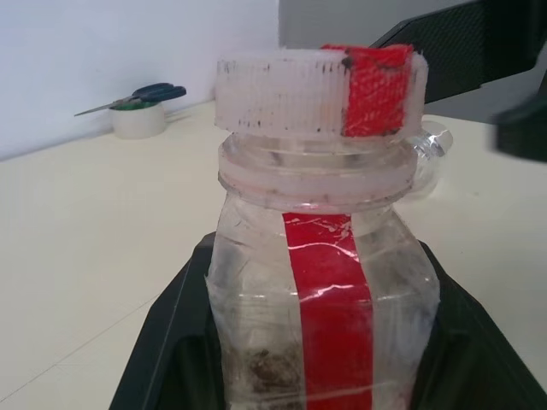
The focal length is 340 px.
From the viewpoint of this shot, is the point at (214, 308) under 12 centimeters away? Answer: yes
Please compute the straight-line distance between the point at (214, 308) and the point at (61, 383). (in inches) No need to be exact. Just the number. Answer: 7
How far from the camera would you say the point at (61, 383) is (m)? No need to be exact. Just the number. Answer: 0.19
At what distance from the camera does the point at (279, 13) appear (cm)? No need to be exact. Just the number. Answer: 78
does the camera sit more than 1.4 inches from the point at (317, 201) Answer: yes
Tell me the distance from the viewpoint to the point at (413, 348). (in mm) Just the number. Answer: 61
